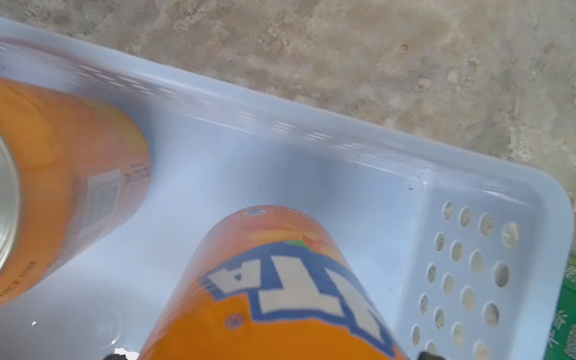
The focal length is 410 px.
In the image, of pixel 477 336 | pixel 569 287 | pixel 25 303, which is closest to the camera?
pixel 477 336

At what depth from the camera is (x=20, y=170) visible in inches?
4.05

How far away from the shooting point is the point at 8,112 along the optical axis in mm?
105

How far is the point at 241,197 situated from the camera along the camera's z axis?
0.219 metres

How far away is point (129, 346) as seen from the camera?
0.222m

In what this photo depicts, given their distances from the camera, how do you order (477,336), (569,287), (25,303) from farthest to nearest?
1. (25,303)
2. (569,287)
3. (477,336)

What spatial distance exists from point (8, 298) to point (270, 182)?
0.422ft

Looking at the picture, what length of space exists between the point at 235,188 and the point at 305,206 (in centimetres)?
3.9

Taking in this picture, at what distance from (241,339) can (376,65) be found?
178mm

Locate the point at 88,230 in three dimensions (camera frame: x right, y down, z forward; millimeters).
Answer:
(-68, 16, 138)

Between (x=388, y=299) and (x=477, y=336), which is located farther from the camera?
(x=388, y=299)

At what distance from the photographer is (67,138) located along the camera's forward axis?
122mm

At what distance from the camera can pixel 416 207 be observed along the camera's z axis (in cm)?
22.6

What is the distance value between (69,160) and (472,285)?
0.159 meters

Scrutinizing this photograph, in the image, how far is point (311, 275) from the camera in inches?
3.54

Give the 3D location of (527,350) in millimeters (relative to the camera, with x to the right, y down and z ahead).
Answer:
(82, 54, 150)

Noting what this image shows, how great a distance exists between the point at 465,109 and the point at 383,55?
0.053 metres

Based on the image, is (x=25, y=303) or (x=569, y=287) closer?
(x=569, y=287)

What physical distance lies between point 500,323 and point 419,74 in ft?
0.395

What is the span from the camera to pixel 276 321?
74 mm

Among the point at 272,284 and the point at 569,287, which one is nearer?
the point at 272,284

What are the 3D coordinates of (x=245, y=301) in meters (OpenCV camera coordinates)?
(-0.008, 0.021, 0.079)

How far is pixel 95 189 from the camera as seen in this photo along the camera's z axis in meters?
0.134
